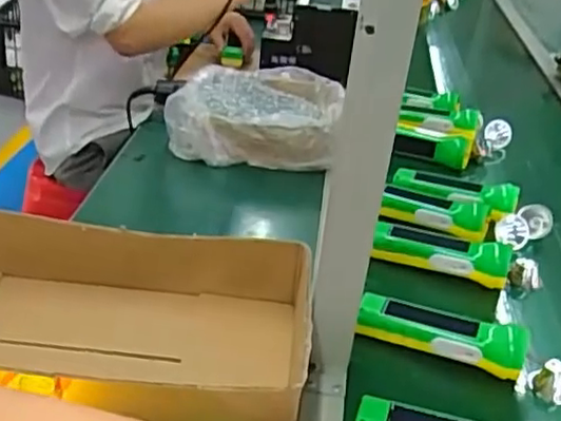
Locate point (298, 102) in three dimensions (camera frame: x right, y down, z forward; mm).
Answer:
(28, -166, 1099)

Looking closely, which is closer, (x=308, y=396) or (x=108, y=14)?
(x=308, y=396)

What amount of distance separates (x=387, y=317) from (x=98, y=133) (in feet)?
2.683

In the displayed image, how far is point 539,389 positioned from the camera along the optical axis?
652 millimetres

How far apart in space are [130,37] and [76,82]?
16.6 cm

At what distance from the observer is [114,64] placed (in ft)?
4.045

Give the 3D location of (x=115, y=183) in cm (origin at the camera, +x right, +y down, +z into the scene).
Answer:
(-24.0, -3.9, 100.5)

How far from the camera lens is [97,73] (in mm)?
1248

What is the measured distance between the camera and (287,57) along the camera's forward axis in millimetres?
1273

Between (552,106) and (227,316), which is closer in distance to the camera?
(227,316)

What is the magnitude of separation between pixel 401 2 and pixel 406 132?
0.515 meters

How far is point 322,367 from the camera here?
0.623 meters

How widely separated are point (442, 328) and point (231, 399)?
254mm

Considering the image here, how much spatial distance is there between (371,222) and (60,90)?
870 millimetres

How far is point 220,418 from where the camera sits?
50.9cm

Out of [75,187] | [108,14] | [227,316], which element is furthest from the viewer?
[75,187]

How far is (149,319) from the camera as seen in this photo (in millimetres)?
692

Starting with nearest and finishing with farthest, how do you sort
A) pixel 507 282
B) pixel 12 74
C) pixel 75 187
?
pixel 507 282 → pixel 75 187 → pixel 12 74

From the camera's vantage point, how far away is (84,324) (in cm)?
69.9

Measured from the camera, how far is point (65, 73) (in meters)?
1.272

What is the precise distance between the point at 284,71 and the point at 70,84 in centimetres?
42.3

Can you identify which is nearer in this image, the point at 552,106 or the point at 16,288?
the point at 16,288

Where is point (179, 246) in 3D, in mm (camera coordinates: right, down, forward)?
(-99, 36, 678)
